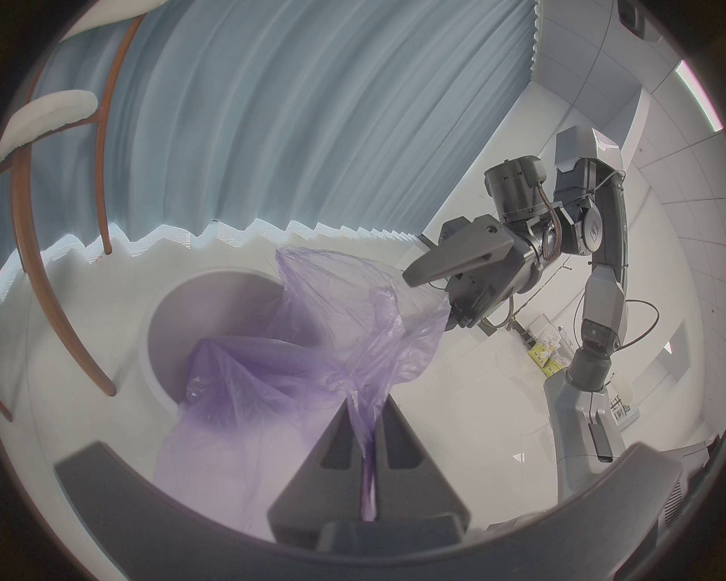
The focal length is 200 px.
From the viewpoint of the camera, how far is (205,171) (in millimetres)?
402

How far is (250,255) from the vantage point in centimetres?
65.0

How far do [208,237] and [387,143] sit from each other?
0.952 meters

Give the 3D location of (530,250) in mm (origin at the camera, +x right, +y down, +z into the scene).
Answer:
(118, -29, 110)

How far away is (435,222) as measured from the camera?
2374 mm

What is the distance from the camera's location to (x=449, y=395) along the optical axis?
66.8cm

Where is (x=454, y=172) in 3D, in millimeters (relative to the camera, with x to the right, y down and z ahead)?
(976, -1256, 1754)

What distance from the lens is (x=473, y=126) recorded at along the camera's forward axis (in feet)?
4.188

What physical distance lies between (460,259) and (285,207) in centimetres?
83.0

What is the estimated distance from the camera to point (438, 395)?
0.641 meters

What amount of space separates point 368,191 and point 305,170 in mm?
526

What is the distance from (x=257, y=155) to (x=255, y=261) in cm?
36.0

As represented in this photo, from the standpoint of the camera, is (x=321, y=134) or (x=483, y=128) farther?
(x=483, y=128)

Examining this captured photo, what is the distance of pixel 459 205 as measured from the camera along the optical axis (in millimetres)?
2172

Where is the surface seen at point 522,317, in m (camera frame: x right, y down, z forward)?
(1.984, 0.321, 2.003)

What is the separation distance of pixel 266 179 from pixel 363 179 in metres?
0.548

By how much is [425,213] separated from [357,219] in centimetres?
115.7

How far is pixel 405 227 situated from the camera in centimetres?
194.2

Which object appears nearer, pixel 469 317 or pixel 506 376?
pixel 469 317

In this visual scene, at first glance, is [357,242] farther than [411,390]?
Yes

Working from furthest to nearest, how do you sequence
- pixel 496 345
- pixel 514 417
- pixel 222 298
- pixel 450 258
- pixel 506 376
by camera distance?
pixel 496 345 → pixel 506 376 → pixel 514 417 → pixel 222 298 → pixel 450 258

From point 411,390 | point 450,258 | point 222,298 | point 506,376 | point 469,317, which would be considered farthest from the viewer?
point 506,376

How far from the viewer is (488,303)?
0.144 meters
